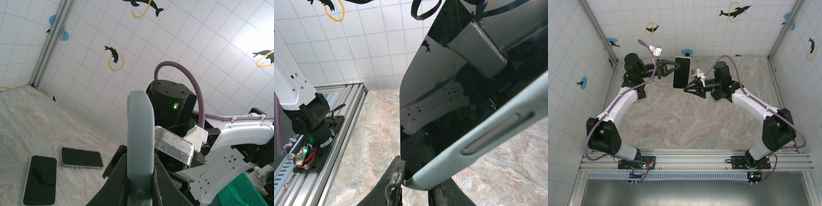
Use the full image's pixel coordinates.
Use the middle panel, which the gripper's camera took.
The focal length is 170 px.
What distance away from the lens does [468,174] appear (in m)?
0.37

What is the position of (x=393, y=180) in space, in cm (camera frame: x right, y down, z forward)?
(-0.8, 3.1, 6.7)

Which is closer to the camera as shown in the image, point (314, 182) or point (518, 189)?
point (518, 189)

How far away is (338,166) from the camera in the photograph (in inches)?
16.35

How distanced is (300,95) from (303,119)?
59 millimetres

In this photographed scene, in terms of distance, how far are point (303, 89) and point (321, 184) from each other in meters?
0.22

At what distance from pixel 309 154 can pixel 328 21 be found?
444mm

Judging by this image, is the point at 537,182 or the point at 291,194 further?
the point at 291,194

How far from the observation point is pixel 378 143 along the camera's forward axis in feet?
1.51

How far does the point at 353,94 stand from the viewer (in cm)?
67.1

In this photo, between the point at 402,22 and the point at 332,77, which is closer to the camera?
the point at 402,22

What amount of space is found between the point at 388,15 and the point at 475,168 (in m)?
0.54

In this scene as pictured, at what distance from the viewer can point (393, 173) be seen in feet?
0.23

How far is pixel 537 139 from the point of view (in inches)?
16.58

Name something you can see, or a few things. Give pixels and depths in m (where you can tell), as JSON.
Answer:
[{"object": "aluminium rail", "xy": [338, 151], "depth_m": 0.451}, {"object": "dark screen", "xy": [445, 98]}]

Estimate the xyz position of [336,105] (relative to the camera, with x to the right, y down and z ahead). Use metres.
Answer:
(-0.279, 0.009, 0.614)

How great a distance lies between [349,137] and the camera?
0.49 m

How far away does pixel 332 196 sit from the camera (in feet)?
1.16
